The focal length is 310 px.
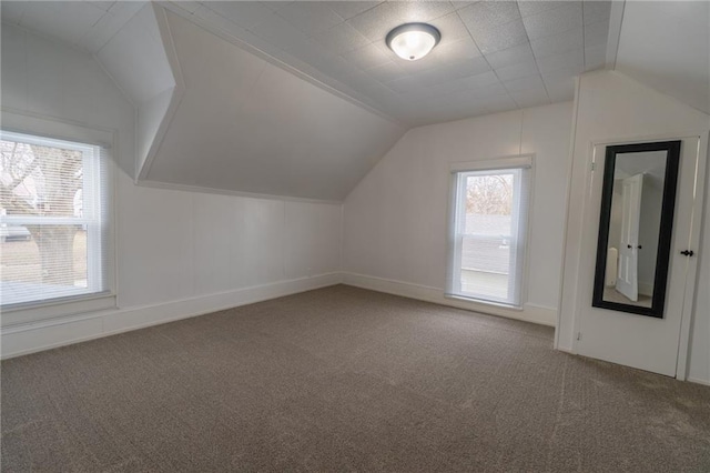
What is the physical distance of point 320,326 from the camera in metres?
3.54

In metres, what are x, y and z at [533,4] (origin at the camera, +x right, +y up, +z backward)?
(1.18, 1.54, -2.08)

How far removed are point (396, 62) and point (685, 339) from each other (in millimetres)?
3369

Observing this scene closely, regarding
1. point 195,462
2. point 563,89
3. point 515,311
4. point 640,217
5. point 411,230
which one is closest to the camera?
point 195,462

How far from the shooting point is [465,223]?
14.8 feet

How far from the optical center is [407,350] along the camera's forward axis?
2.99 m

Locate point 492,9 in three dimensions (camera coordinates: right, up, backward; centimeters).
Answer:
(93, 155, -213)

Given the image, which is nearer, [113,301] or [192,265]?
[113,301]

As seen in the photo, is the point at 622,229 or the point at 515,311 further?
the point at 515,311

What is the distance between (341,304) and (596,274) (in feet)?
9.70

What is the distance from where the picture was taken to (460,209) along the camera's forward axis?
14.9 ft

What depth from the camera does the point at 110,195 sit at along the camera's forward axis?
310 cm

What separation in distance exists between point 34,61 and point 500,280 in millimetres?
5347

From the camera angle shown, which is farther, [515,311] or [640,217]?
[515,311]

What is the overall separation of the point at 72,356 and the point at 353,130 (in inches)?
149

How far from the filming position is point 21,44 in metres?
2.55

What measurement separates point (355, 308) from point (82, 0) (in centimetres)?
391

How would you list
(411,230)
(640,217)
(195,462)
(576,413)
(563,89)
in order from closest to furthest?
1. (195,462)
2. (576,413)
3. (640,217)
4. (563,89)
5. (411,230)

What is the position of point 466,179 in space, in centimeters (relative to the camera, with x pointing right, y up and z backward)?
(161, 82, -452)

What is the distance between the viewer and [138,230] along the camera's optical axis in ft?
10.9

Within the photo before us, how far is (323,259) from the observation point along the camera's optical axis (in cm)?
559

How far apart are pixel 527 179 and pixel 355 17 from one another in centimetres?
289

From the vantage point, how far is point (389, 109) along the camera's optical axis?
4098mm
